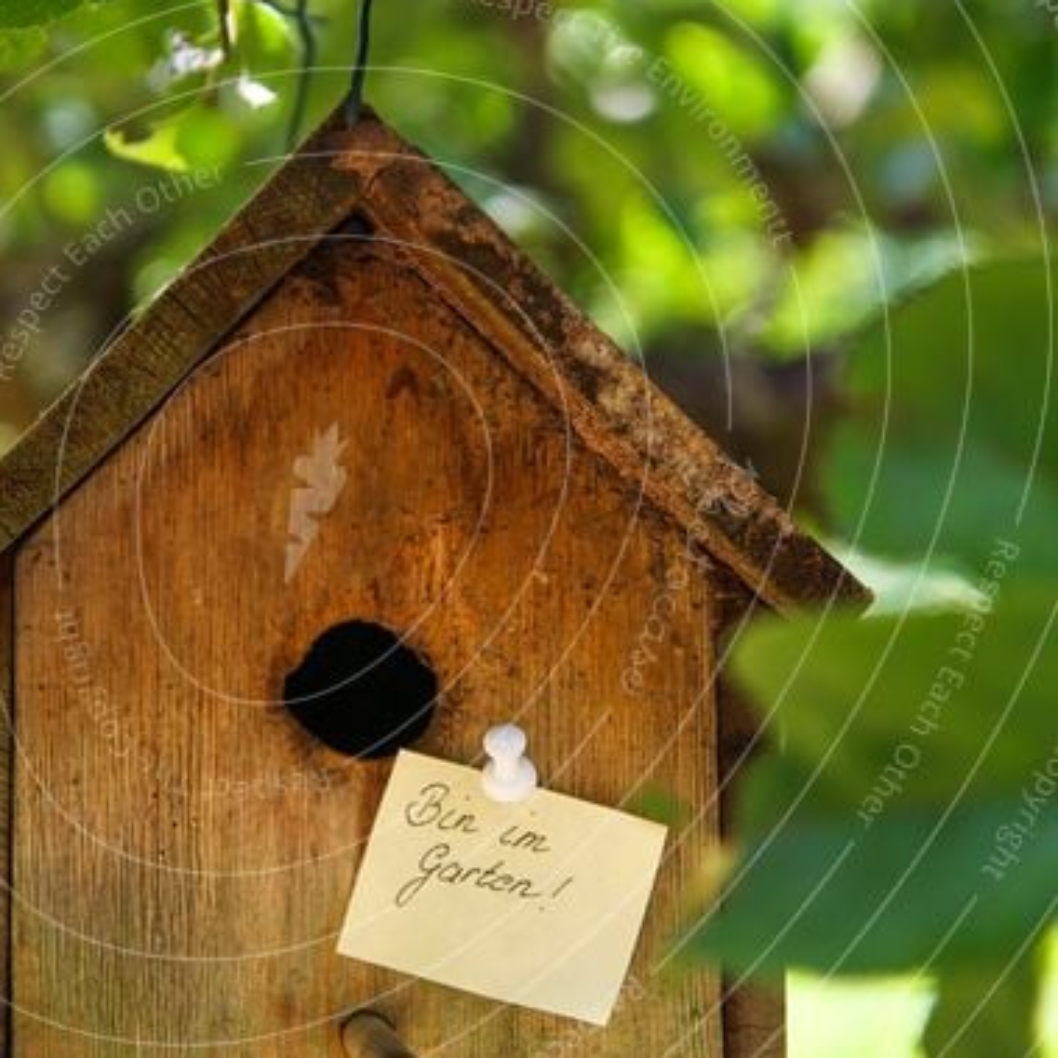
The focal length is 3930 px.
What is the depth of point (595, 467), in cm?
78.6
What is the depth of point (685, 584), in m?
0.793
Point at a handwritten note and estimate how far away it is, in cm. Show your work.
Location: (503, 891)
Endpoints: (364, 858), (643, 922)
Size in pixels = √((643 - 364)² + (922 - 858)²) = 286 px
True size ≈ 5.8 cm
Depth = focal length · true size / size in pixels = 3930 · 5.8 / 286 = 79.7 cm
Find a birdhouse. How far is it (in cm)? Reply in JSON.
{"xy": [266, 735], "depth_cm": 78.6}
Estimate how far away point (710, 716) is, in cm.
80.3
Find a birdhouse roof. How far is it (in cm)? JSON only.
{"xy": [456, 280], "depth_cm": 77.0}
